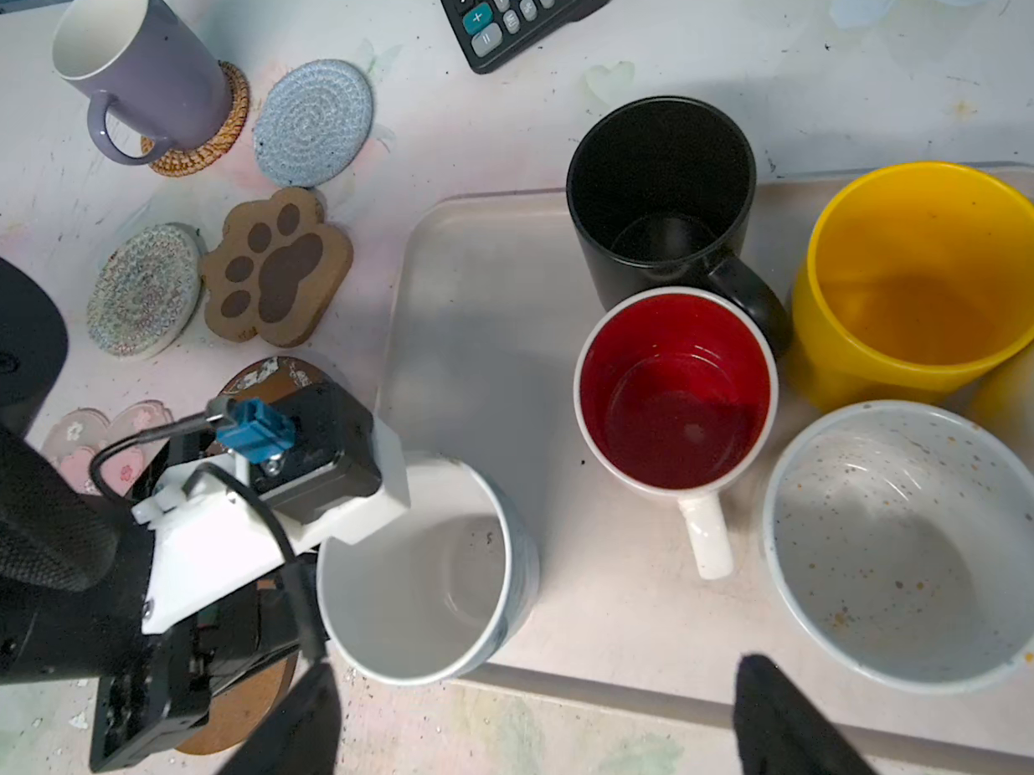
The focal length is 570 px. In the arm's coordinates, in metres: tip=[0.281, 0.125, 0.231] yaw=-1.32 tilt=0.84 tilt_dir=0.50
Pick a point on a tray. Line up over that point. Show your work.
Tray: pixel (636, 637)
Spot straight below the gripper: (638, 611)
Offset right in the image ~ -0.002 m
Offset up in the image ~ -0.011 m
Image right, in the arm's axes = (cos(yaw), sin(yaw)) = (cos(-1.32), sin(-1.32)) = (0.248, -0.969)
Image up, in the arm's axes = (-sin(yaw), cos(yaw)) = (0.969, 0.248)
Move = offset right * image right + offset up * image up = -0.002 * (0.248, -0.969) + (-0.011) * (0.969, 0.248) = (-0.011, -0.001) m
Target = tip + move = (0.281, 0.125) + (-0.011, -0.001) = (0.270, 0.124) m
Distance to move = sqrt((-0.011)**2 + (-0.001)**2) = 0.011 m
Lined up before the move (within 0.02 m)? 0.011 < 0.02, so yes
